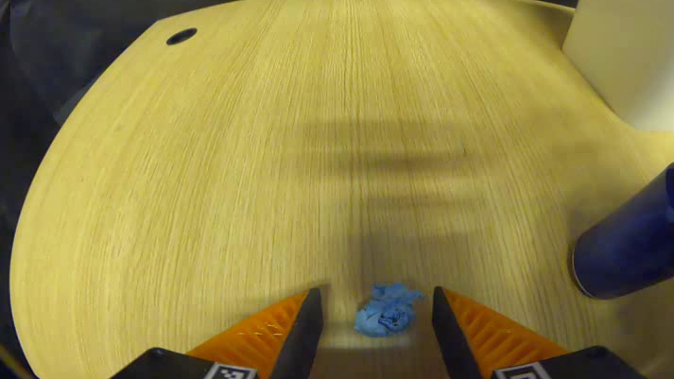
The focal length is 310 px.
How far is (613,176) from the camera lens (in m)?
0.16

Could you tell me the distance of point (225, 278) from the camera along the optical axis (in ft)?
0.53

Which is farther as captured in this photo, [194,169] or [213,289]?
[194,169]

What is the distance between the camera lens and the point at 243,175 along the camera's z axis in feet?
0.64

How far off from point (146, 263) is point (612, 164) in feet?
1.17

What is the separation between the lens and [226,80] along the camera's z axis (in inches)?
9.82

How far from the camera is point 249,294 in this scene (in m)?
0.15

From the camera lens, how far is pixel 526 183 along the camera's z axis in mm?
171

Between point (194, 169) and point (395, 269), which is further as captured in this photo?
point (194, 169)

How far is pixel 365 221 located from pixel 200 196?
111 millimetres

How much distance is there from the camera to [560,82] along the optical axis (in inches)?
8.57

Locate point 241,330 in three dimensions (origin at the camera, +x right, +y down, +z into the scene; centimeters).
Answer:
(-3.7, 6.0, 9.8)

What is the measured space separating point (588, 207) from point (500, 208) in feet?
0.24

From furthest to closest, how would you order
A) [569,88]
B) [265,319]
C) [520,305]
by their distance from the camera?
[569,88] → [520,305] → [265,319]

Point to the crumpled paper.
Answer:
(386, 308)

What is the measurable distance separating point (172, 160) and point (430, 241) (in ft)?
0.64

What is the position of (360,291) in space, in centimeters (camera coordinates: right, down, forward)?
(1.1, 6.1, 15.0)

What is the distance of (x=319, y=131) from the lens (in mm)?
207
